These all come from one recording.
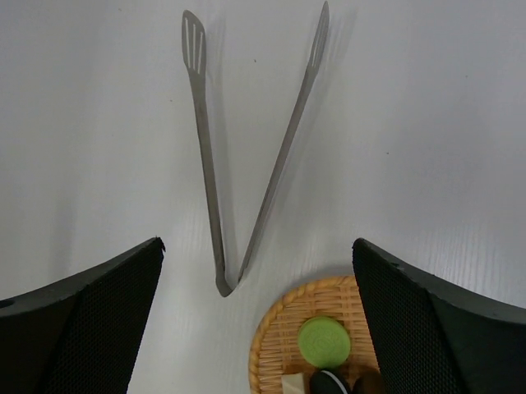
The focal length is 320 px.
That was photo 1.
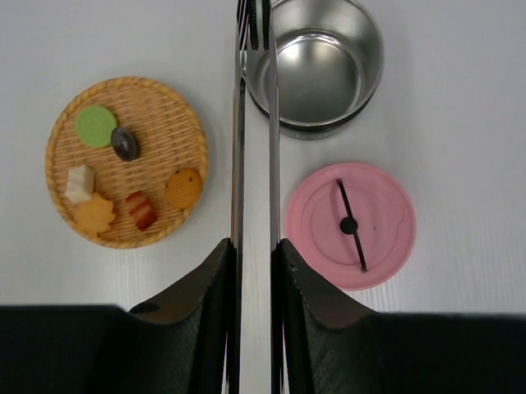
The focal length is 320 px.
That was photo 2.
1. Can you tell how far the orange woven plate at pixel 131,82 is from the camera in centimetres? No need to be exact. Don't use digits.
Thirty-three centimetres
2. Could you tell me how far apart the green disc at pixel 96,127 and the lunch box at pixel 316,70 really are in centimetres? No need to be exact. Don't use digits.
Twenty-four centimetres
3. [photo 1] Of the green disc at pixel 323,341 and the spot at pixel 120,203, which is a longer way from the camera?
The spot at pixel 120,203
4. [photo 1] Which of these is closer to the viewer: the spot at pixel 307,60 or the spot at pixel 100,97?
The spot at pixel 307,60
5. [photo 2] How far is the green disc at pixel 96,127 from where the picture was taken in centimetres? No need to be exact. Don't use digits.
Thirty-three centimetres
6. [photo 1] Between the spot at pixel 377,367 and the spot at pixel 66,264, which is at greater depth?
The spot at pixel 66,264
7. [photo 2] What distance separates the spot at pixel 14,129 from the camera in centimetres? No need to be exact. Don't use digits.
Thirty-seven centimetres
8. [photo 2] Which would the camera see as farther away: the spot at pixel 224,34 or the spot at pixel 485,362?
The spot at pixel 224,34
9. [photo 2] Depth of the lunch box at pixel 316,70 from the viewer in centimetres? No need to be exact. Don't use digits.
Thirty-three centimetres
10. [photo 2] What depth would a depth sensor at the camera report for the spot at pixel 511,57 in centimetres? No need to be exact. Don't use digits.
Thirty-one centimetres
